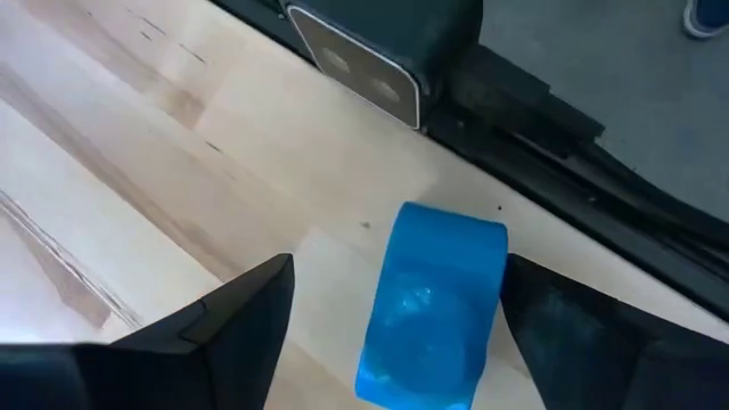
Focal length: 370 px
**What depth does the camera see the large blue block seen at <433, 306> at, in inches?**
Approx. 3.5in.

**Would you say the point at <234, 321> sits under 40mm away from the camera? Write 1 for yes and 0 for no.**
0

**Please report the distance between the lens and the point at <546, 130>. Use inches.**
Approx. 3.7in.

